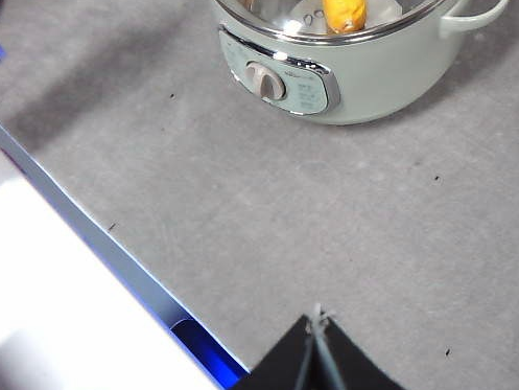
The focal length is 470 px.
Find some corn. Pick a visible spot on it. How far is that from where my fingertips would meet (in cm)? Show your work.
Where the fingertips would meet: pixel (319, 325), depth ≈ 13.4 cm
Corn: pixel (341, 4), depth ≈ 42.7 cm
Ahead = object depth − fingertip depth = 42.7 − 13.4 = 29.3 cm
Right of the fingertips ≈ 2.0 cm
Down from the fingertips ≈ -23.3 cm
Total distance = √(ahead² + right² + down²) = √(29.3² + 2.0² + (-23.3)²) = 37.5 cm
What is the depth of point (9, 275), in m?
0.469
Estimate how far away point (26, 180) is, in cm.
50.4
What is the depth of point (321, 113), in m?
0.436
